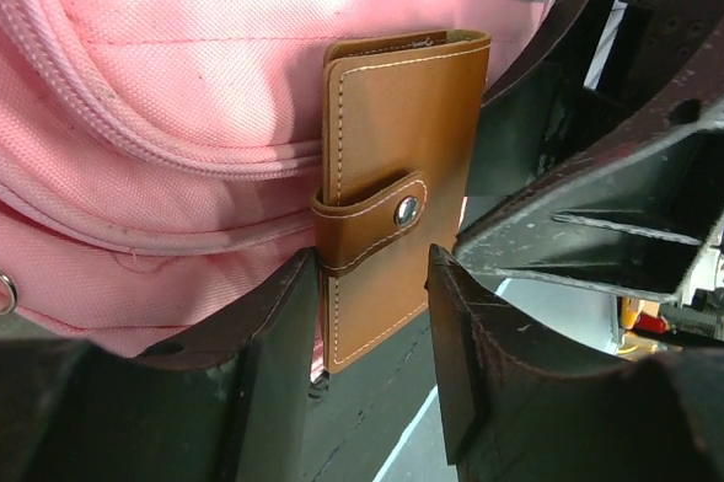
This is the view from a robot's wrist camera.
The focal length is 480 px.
Can you confirm the bag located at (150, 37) lies to the right of the end effector? (yes/no) No.
Measure how far the brown wallet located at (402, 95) is from the gripper's fingertips. 51 millimetres.
how far forward must the claw go to be level with the bag 13 millimetres.
